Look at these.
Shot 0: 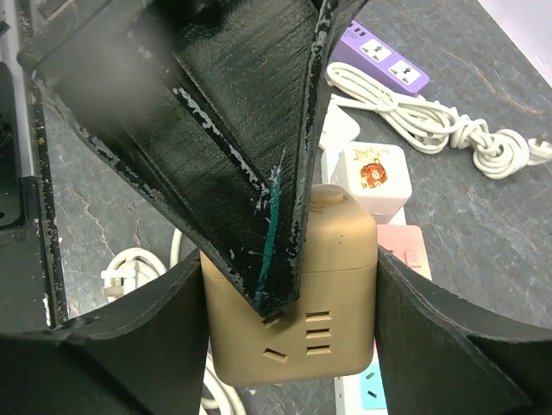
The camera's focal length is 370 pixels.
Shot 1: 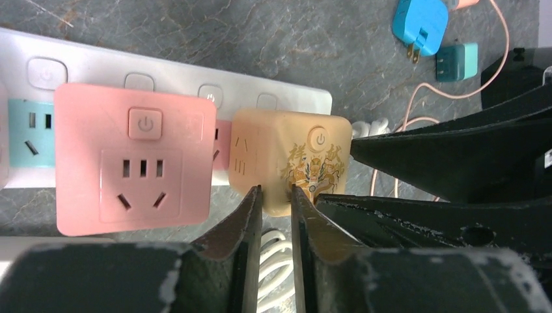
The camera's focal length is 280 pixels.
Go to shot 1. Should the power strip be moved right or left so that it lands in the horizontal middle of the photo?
Right

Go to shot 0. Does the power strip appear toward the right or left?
Right

